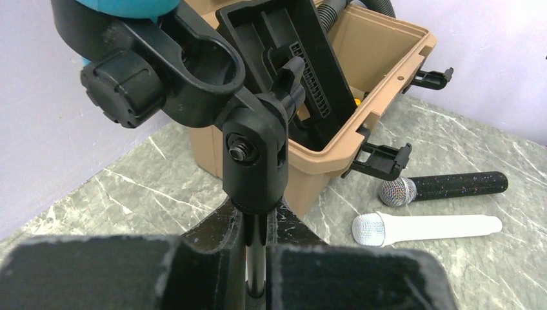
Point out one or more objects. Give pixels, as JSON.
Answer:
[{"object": "clip", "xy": [187, 65]}, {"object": "pole", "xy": [256, 255]}]

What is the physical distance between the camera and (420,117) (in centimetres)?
63.0

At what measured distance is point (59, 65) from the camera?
329 millimetres

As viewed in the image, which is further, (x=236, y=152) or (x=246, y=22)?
(x=246, y=22)

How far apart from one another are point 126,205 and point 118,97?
0.394 m

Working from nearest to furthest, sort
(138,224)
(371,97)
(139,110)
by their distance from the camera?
(139,110) → (371,97) → (138,224)

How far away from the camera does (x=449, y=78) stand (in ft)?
1.498

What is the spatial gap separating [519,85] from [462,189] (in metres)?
0.331

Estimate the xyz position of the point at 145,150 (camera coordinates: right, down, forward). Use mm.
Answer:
(-219, -10, 478)

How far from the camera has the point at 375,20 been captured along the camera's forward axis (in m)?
0.559

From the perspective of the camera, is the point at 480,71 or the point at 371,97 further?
the point at 480,71

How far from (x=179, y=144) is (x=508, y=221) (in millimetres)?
571

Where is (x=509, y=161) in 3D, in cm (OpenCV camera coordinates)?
(48.1, 0.9, 55.9)

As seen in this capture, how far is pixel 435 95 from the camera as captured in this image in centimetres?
69.7

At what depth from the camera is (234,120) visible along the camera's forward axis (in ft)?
0.245

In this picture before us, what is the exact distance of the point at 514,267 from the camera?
0.398 meters

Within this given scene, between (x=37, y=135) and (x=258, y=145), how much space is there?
39.1 centimetres

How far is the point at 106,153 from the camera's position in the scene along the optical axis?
0.439 m
